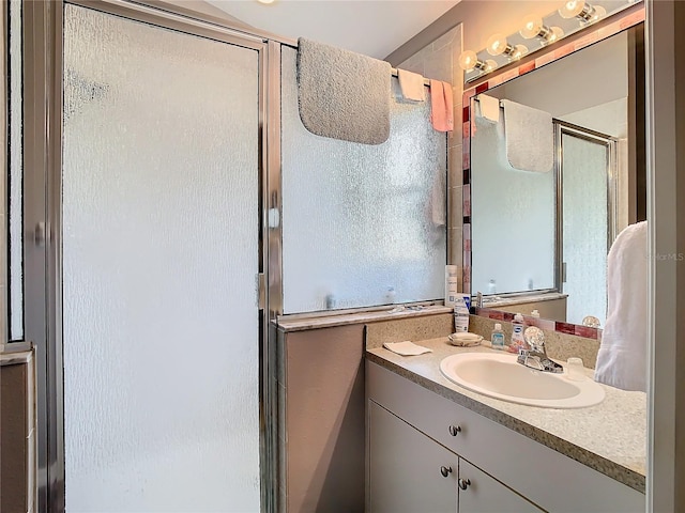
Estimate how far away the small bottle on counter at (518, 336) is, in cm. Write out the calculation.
Edges: (515, 314), (518, 353)
True span ≈ 15.7 cm
Span in pixels = √((518 - 515)² + (353 - 314)²) = 39 px
Focal length ≈ 370 px
Depth = focal length × true span / span in pixels = 370 × 15.7 / 39 = 148.9 cm
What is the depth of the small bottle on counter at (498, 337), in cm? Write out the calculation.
Edges: (498, 322), (498, 349)
True span ≈ 11.1 cm
Span in pixels = 349 - 322 = 27 px
Depth = focal length × true span / span in pixels = 370 × 11.1 / 27 = 152.1 cm
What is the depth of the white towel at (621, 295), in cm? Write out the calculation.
Edges: (627, 226), (624, 389)
True span ≈ 32.8 cm
Span in pixels = √((627 - 624)² + (389 - 226)²) = 163 px
Depth = focal length × true span / span in pixels = 370 × 32.8 / 163 = 74.5 cm
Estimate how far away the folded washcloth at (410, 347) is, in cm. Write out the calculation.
Edges: (385, 349), (430, 349)
True span ≈ 18.1 cm
Span in pixels = 430 - 385 = 45 px
Depth = focal length × true span / span in pixels = 370 × 18.1 / 45 = 148.8 cm
